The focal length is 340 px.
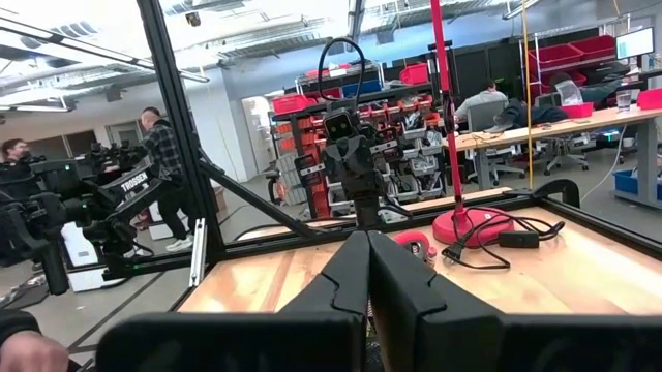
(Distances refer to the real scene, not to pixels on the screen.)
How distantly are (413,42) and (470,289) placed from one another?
4.994 metres

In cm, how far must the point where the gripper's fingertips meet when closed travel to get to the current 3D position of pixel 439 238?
56.7

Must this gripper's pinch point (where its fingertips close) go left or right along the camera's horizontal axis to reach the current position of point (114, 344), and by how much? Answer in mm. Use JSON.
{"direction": "left", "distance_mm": 34}

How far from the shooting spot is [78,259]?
2.989 meters

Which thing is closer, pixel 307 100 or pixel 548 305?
pixel 548 305

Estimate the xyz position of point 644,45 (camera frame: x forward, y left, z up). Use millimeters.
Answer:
(3535, -3300, 1500)

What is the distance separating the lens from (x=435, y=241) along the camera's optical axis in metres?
0.640

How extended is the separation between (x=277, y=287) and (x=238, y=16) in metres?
4.618

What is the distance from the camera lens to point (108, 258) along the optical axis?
769 mm

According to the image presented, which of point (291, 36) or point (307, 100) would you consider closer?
point (307, 100)

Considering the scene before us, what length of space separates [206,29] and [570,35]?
4.686 meters

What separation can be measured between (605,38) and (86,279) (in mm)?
5873

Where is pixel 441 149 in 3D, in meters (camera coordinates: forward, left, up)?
(2.181, -0.702, 0.249)

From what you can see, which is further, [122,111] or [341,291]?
[122,111]

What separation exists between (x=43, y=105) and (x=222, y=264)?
5605 mm

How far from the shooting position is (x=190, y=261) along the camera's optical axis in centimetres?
76.1

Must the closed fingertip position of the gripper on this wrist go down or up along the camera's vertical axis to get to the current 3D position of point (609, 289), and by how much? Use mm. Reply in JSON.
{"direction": "down", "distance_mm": 107}

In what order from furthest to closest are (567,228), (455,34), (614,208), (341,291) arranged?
(455,34)
(614,208)
(567,228)
(341,291)

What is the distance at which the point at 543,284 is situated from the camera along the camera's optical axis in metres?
0.442

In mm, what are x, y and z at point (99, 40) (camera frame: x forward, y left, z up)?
(3851, 2703, 1701)

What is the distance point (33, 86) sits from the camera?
4.497 m

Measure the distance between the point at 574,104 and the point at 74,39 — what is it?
461.4cm

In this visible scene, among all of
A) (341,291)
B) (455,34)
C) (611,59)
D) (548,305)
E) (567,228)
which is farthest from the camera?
(455,34)

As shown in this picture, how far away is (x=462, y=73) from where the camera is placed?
4.234m

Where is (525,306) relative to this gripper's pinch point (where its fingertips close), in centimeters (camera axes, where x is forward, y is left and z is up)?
(29.9, -22.5, -12.7)

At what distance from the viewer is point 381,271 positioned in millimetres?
81

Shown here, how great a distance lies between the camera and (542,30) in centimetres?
448.4
